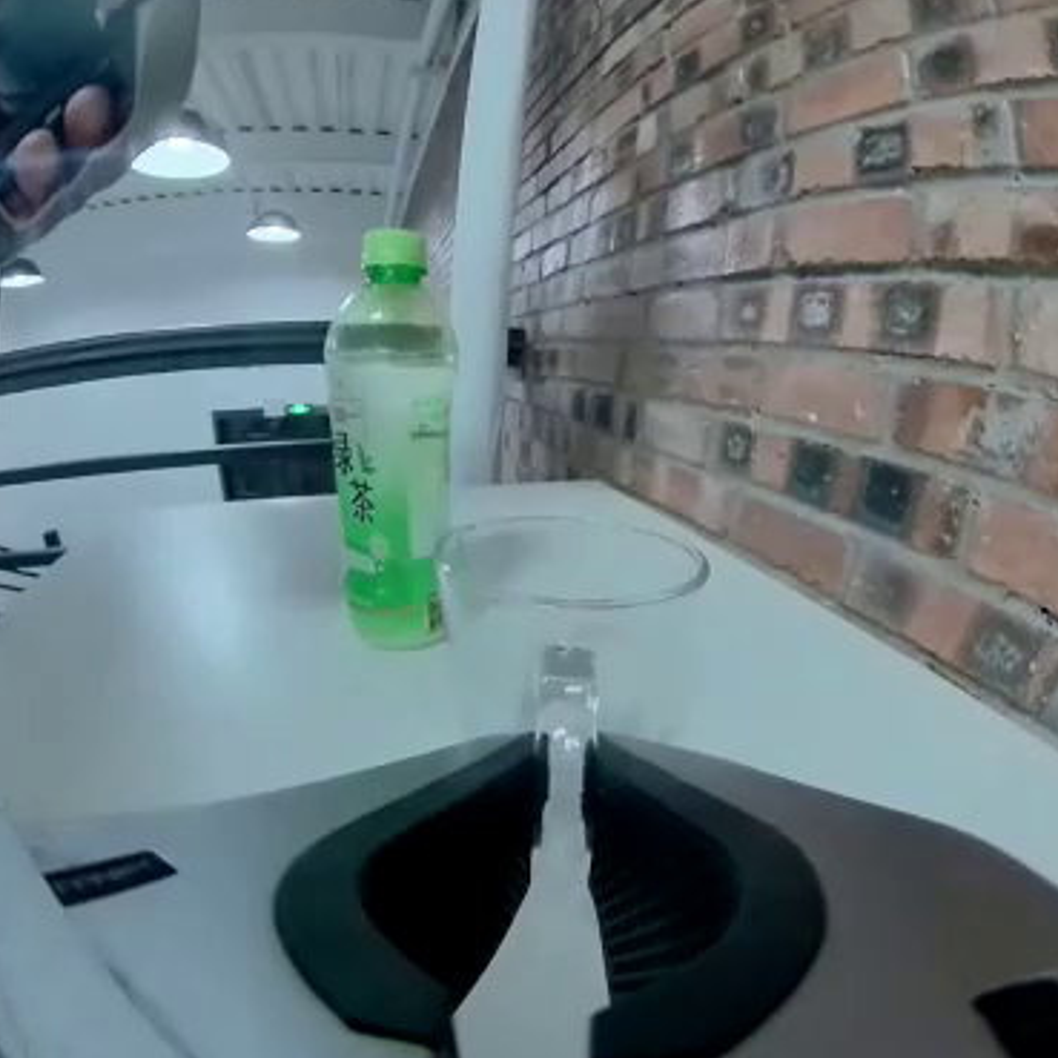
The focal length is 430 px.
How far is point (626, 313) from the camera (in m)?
0.551
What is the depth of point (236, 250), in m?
3.629
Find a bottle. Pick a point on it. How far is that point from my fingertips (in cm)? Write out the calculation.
Where the fingertips would meet: at (539, 717), depth ≈ 10.7 cm
Bottle: at (388, 448), depth ≈ 20.8 cm
Forward = object depth - fingertip depth = 20.8 - 10.7 = 10.1 cm
Right of the fingertips ≈ -8.3 cm
Down from the fingertips ≈ -8.6 cm
Straight-line distance = sqrt(forward^2 + right^2 + down^2) = sqrt(10.1^2 + (-8.3)^2 + (-8.6)^2) = 15.6 cm
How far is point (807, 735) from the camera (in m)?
0.199
